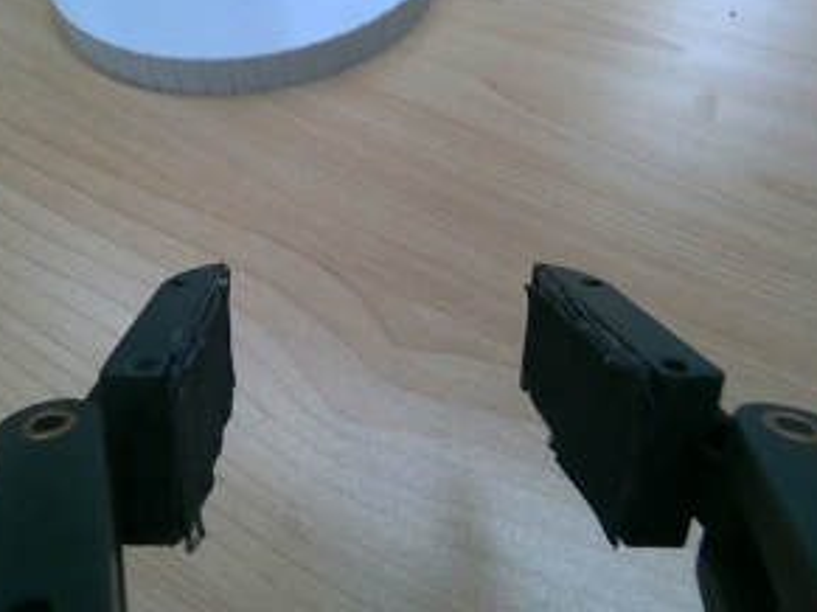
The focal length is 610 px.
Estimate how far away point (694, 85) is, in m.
0.214
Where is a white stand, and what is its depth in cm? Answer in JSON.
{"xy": [206, 15], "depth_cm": 23.0}
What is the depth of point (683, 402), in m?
0.070
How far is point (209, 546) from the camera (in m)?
0.141
